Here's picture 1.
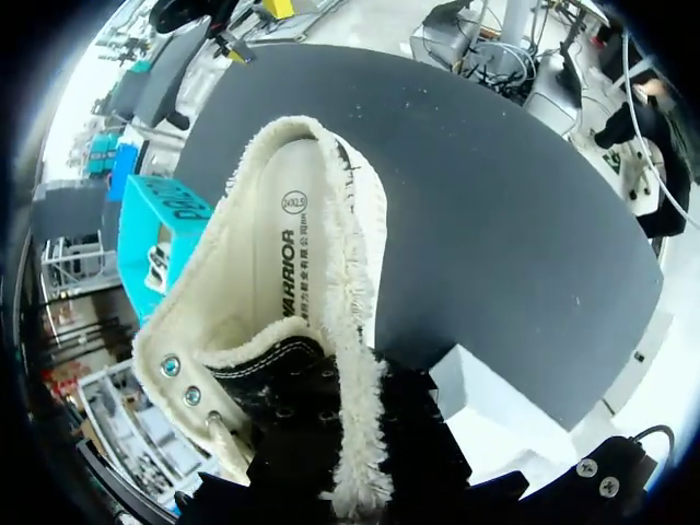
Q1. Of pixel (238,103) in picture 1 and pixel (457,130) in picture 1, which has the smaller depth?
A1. pixel (457,130) in picture 1

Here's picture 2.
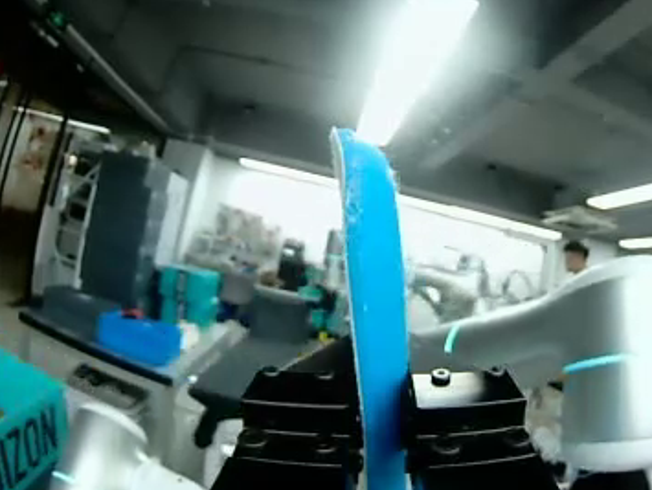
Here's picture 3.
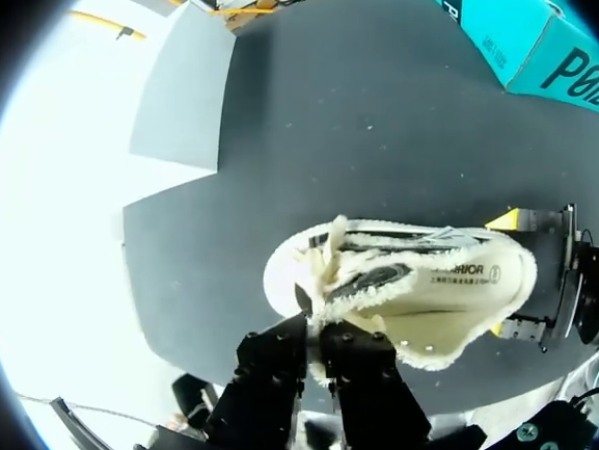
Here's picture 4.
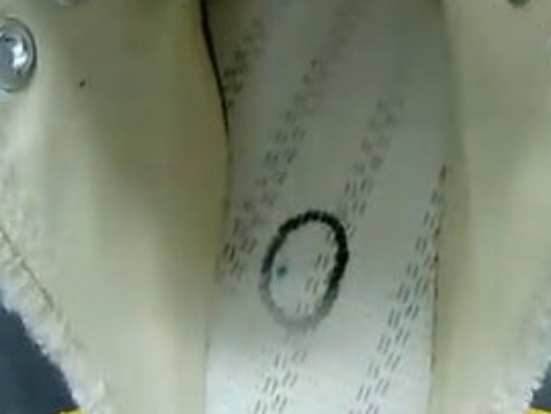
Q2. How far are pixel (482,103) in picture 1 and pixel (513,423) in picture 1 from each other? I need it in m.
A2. 0.425

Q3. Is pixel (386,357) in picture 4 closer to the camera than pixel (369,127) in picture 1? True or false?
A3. True

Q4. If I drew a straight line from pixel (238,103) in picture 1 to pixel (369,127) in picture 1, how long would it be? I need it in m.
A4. 0.335

